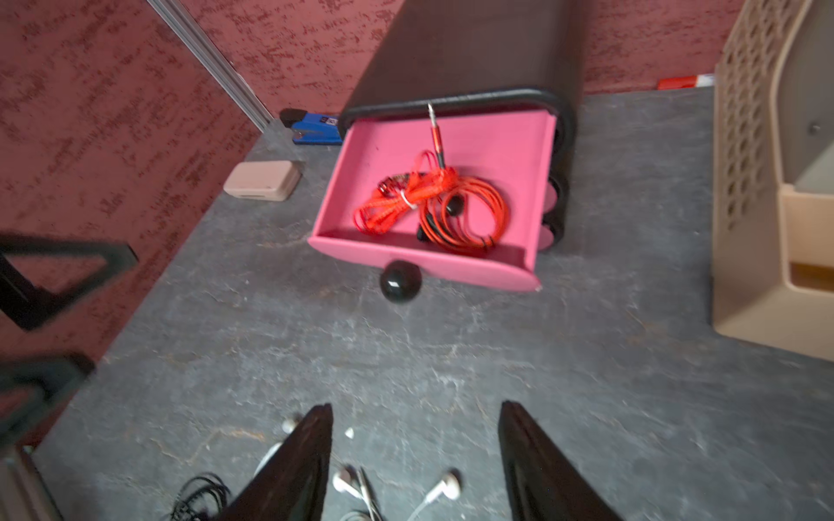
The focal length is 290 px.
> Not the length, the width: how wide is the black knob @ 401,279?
2.9cm
